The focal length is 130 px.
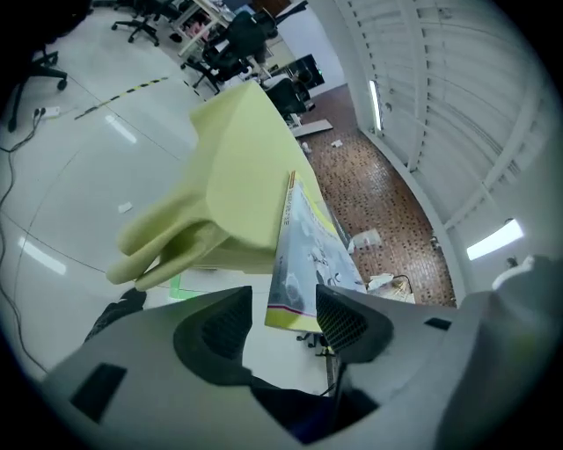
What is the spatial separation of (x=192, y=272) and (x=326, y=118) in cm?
651.6

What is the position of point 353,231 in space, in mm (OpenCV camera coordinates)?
(1414, 156, 2560)

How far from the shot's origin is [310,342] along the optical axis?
142.0 centimetres

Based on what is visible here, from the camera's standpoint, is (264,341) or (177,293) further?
(264,341)

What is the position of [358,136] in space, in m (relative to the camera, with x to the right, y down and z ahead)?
(2.367, -2.808, 3.487)

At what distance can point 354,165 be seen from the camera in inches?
124.43

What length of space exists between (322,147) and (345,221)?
2780mm

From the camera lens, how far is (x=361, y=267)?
87.45 inches

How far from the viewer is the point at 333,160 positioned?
11.601ft

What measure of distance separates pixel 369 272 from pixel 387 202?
1536mm

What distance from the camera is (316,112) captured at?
5128 mm

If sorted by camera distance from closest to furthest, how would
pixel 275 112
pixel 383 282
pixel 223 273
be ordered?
pixel 275 112 → pixel 223 273 → pixel 383 282

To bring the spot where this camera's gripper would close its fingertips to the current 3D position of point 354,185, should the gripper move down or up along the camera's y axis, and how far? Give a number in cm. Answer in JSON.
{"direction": "up", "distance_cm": 100.5}

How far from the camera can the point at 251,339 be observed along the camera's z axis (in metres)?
0.913

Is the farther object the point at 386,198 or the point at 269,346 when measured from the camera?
the point at 386,198

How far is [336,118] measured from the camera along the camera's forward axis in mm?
4289

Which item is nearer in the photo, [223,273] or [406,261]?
[223,273]

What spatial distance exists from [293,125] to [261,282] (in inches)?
194.80

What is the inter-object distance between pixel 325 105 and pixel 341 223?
6.427 meters

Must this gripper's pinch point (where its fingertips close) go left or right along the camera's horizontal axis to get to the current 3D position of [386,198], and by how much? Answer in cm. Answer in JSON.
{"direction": "right", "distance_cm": 221.7}

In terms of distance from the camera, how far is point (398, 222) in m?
2.164

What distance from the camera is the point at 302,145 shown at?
399.9 cm

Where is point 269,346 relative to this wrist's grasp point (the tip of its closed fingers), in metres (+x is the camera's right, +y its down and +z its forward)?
(-0.148, 1.104, 0.874)

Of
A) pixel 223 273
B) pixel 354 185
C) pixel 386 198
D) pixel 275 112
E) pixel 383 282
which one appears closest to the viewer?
pixel 275 112

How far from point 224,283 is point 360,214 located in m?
2.777

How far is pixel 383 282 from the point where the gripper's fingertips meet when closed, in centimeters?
226.4

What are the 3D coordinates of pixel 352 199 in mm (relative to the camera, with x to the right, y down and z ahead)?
(1556, -555, 2836)
